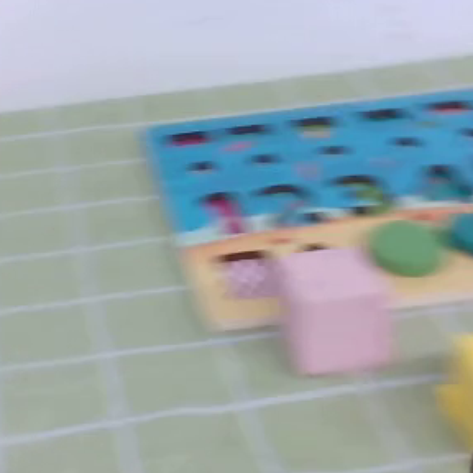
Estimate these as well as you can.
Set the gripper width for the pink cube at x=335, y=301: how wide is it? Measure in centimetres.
4.3
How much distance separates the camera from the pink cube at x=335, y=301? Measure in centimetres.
37.9
